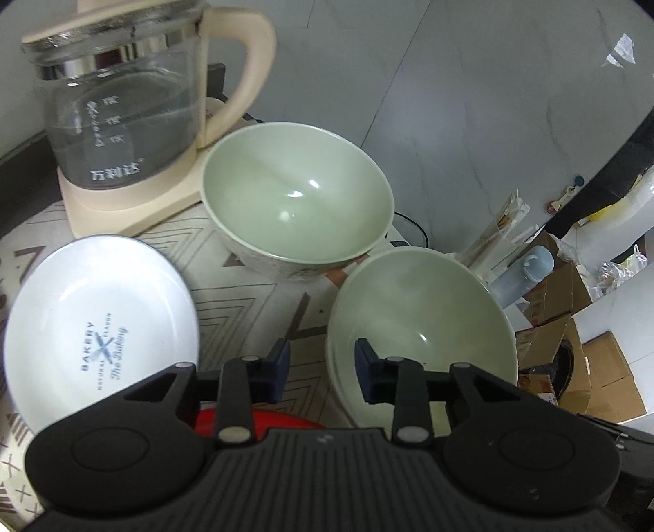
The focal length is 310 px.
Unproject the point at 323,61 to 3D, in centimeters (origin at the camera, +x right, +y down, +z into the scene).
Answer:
(0.0, -41.6, 49.3)

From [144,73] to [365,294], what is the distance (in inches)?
8.44

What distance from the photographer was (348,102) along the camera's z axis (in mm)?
672

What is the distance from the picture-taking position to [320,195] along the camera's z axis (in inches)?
11.08

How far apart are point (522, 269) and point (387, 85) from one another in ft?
1.951

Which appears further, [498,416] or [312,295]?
[312,295]

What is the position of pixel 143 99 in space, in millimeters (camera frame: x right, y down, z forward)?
(-120, -116, 152)

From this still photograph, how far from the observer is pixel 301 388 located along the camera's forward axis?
213mm

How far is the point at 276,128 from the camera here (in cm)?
24.7

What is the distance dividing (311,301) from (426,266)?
9.6 centimetres

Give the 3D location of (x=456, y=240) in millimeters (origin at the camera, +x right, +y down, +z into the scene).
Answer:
(410, -103, 871)

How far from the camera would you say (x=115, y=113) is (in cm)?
14.3

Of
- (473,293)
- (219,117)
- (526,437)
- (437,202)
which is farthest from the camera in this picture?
(437,202)

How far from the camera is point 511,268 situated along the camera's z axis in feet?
1.861

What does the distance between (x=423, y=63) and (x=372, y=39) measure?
185mm

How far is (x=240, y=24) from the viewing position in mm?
168

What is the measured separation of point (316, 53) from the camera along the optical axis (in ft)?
1.521

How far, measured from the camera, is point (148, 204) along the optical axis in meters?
0.226

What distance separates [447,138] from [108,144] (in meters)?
0.782

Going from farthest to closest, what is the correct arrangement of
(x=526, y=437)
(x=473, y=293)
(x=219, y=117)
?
(x=219, y=117) > (x=473, y=293) > (x=526, y=437)

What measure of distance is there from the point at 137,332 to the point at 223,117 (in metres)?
0.204

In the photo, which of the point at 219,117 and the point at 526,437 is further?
the point at 219,117

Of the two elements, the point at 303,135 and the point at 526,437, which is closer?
the point at 526,437
